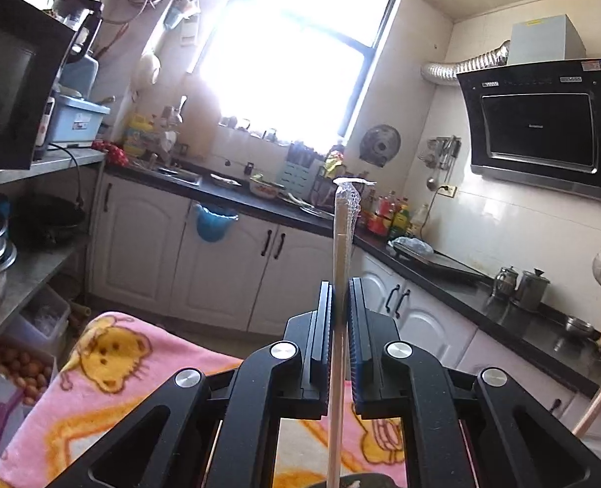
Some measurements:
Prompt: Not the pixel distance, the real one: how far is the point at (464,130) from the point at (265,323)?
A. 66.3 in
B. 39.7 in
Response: A

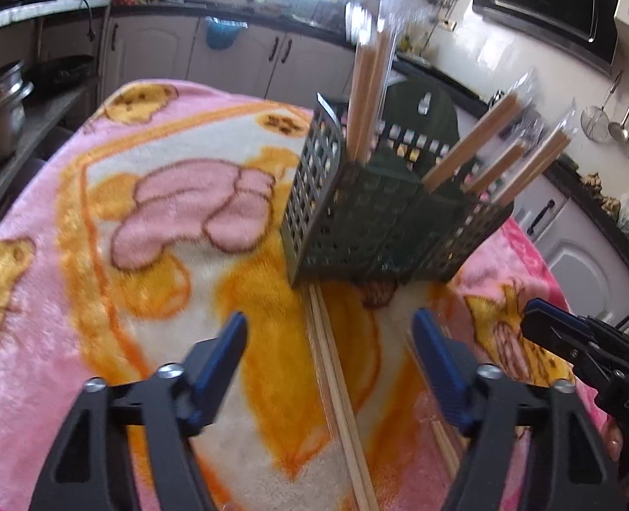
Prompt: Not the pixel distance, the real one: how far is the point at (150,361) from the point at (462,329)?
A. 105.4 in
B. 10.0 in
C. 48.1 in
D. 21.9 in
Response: B

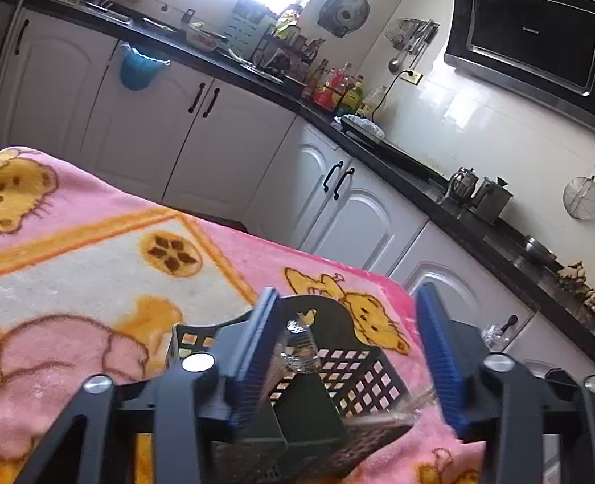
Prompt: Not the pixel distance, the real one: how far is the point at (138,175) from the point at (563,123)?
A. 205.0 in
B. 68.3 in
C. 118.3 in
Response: B

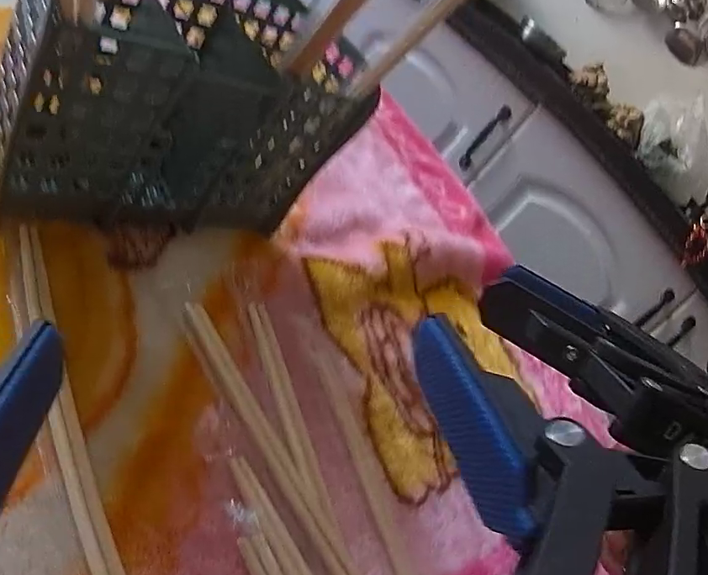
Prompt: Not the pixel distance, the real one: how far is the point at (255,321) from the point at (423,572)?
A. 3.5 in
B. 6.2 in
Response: B

